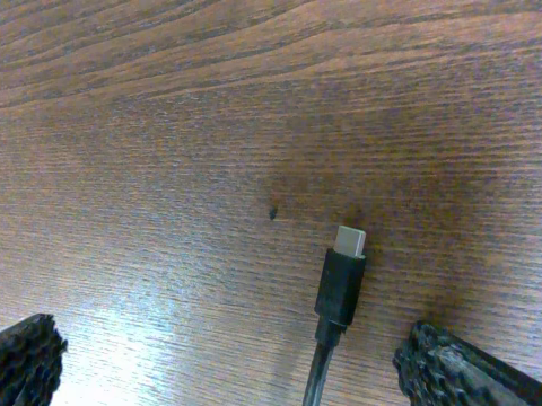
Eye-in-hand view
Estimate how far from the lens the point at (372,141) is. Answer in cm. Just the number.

9.5

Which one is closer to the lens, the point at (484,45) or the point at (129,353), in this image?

point at (484,45)

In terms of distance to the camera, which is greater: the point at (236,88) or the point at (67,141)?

point at (67,141)

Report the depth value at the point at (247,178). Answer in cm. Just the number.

11.1

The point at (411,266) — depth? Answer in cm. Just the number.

9.8

